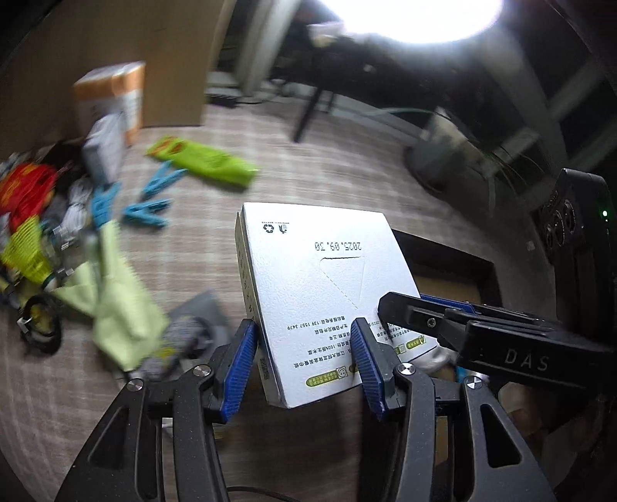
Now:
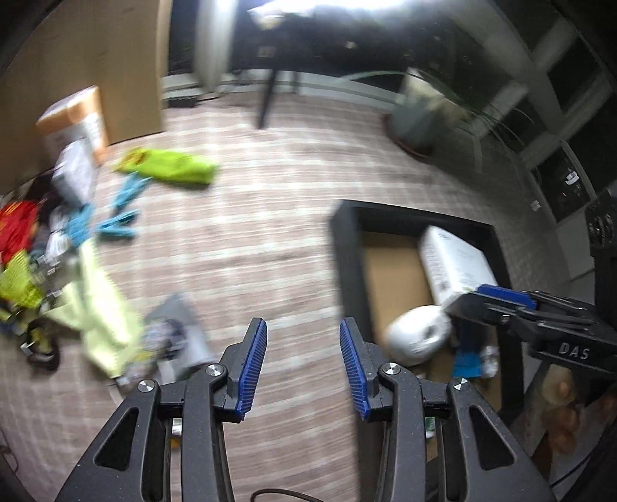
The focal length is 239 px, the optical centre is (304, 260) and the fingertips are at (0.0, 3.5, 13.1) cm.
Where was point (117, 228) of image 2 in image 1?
[147, 215]
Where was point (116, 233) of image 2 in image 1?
[145, 219]
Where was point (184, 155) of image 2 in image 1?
[223, 154]
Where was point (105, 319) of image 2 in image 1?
[123, 308]
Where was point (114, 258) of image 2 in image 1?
[138, 245]
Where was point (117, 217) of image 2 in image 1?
[148, 203]
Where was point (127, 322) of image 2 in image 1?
[147, 314]
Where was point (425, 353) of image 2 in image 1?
[432, 368]
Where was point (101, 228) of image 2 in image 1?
[129, 211]
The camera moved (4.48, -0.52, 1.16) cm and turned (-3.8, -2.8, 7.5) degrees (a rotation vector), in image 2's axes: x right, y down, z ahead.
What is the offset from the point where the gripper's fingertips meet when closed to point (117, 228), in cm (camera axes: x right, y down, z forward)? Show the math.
Same point in image 1: (147, 215)
Lens distortion: too large to triangulate
Depth by eye ≈ 19.9 cm
Right of the camera ≈ -20.4 cm
Down from the camera ≈ -3.5 cm
Offset = (right, down, depth) - fingertips = (-20.4, -3.5, 19.9) - (0.0, 3.5, 13.1) = (-20.4, -7.0, 6.8) cm
If I closed now, would that point be between the fingertips? no
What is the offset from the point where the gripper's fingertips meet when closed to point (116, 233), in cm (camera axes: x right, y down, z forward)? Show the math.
Same point in image 1: (145, 219)
Lens distortion: too large to triangulate
Depth by eye ≈ 19.9 cm
Right of the camera ≈ -20.5 cm
Down from the camera ≈ -3.0 cm
Offset = (right, down, depth) - fingertips = (-20.5, -3.0, 19.9) - (0.0, 3.5, 13.1) = (-20.5, -6.5, 6.8) cm
If I closed now, would that point be between the fingertips? no
